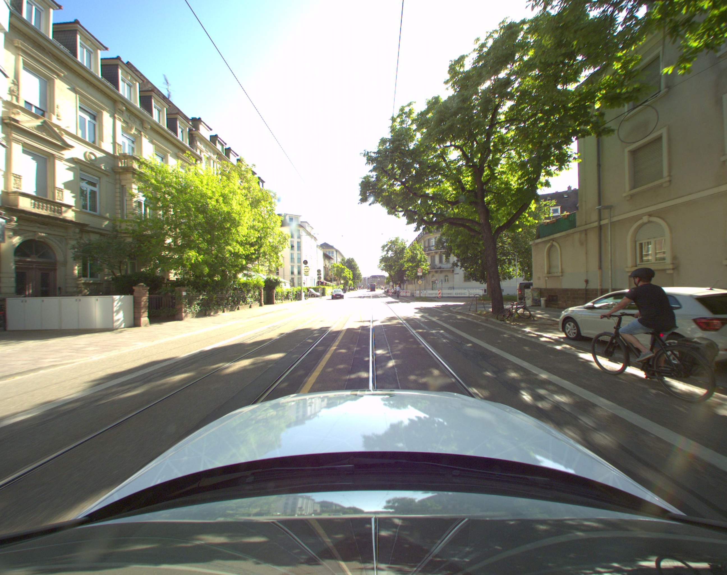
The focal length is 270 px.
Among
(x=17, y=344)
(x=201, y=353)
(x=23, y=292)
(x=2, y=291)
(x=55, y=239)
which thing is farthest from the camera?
(x=55, y=239)

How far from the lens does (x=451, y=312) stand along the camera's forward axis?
1754cm

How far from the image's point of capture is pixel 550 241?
623 inches

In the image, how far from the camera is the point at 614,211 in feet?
38.1

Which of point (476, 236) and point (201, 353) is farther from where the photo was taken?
point (476, 236)

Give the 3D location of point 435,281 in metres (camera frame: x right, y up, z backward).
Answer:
(11.03, 0.71, -45.04)

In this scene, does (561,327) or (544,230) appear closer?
(561,327)

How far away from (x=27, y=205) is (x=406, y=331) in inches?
686

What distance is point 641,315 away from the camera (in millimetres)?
4336

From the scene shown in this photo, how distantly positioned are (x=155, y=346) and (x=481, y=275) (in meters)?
28.1

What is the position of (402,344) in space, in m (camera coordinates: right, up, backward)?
(0.91, -1.56, -7.39)

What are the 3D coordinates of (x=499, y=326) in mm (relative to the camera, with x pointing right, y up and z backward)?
(5139, -1571, -10721)

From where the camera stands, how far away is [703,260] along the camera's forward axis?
8546 millimetres

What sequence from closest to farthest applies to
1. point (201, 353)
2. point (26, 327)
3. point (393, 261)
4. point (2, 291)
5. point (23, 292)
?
point (201, 353) < point (26, 327) < point (2, 291) < point (23, 292) < point (393, 261)

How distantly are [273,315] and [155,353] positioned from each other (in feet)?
33.3

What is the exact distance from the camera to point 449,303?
26155mm

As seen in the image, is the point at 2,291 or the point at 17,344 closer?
the point at 17,344

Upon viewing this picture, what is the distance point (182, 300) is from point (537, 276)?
20.4 metres

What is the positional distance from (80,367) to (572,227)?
63.7 ft

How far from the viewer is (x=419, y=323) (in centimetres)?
1147

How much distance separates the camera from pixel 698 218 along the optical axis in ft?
28.3

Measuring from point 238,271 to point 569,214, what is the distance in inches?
842

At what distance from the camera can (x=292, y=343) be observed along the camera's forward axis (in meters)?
7.75
